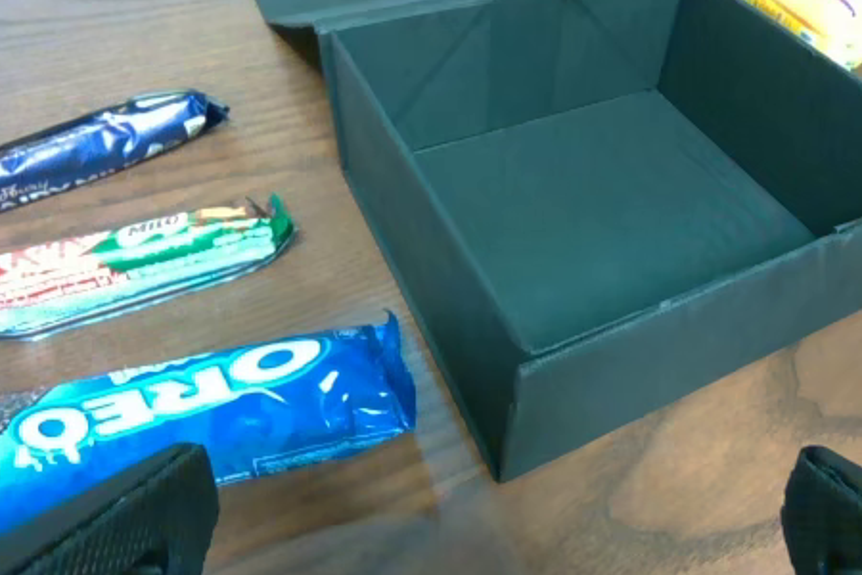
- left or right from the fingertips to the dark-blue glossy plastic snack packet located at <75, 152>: Left
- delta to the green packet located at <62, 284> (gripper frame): 166 mm to the left; 41 mm down; 137 mm forward
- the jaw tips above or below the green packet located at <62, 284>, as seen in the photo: Below
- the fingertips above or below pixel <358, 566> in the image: Above
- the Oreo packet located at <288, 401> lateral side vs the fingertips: Left
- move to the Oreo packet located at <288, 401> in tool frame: 65 mm to the left; 55 mm down; 86 mm forward
